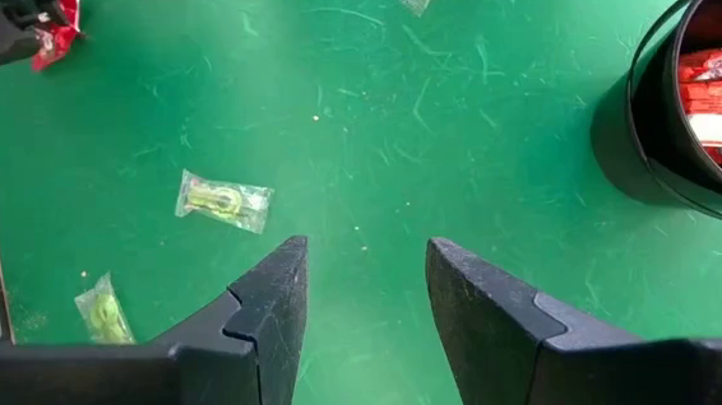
**Pushing the black bucket at x=707, y=186 leftward: does that bring it nearer the image centre? Format: JSON**
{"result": "yes"}

**If this image were displayed mirrored, would the red packet at x=58, y=35 show up on the right or left half? Format: JSON**
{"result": "right"}

